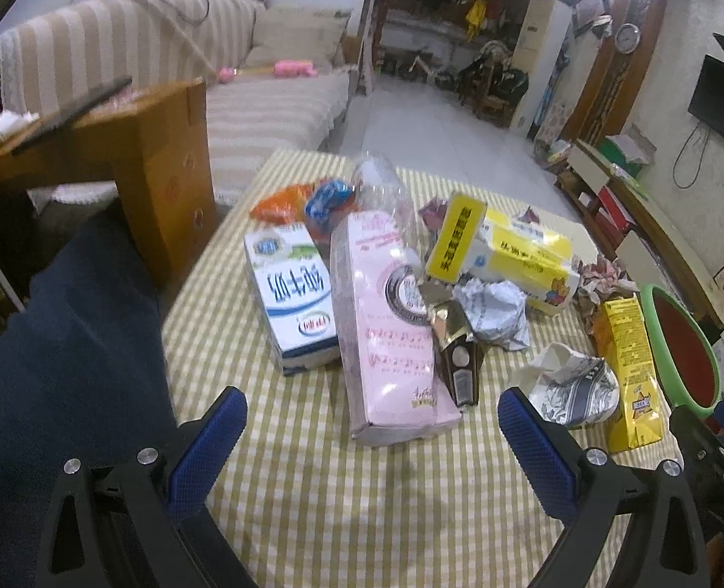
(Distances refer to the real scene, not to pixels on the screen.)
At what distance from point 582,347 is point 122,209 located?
495mm

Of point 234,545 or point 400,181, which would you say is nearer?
point 234,545

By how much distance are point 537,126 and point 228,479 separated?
3545 mm

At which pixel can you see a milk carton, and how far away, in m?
(294, 298), 0.203 m

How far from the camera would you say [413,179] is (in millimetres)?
425

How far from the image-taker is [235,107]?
0.742 meters

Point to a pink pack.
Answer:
(391, 333)

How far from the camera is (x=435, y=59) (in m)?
3.412

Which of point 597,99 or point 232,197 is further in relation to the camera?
point 597,99

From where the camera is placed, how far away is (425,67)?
340.9 cm

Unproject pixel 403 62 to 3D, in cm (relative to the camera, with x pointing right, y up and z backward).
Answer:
(54.0, 324.2, -345.6)

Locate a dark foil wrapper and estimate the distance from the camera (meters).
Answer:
[457,354], 0.173 meters

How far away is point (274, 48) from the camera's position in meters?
1.126

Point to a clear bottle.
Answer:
[378, 181]

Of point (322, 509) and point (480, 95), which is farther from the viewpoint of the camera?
point (480, 95)

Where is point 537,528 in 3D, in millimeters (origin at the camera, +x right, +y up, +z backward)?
(123, -166, -147)

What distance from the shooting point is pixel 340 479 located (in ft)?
0.546

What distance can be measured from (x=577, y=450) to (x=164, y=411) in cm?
21.3

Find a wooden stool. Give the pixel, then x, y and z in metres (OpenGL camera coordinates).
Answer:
(155,166), at (-0.170, 0.106, -0.199)

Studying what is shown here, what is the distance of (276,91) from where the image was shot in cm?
89.7

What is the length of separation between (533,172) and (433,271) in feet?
7.208

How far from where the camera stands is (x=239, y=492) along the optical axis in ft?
0.490
